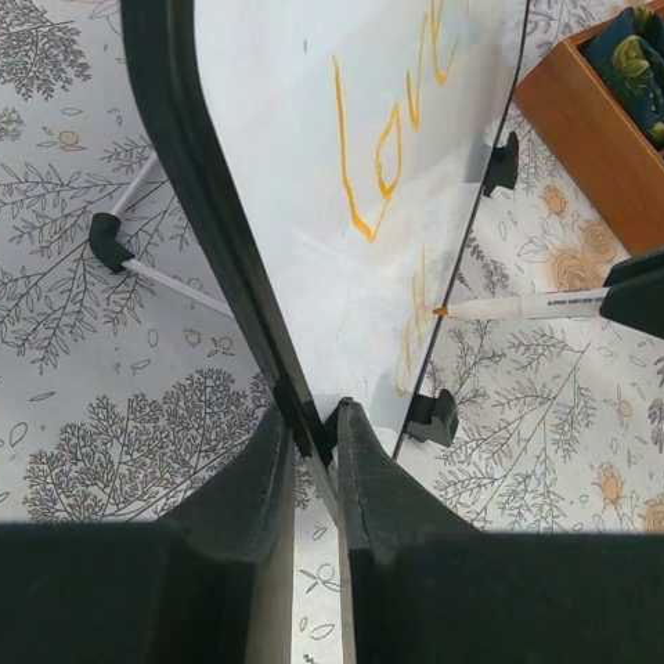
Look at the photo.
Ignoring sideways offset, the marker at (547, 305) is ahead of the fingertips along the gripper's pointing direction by 70 mm.
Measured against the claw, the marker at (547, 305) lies right.
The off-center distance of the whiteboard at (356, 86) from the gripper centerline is 7 mm to the right.
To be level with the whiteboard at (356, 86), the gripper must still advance 28 mm.
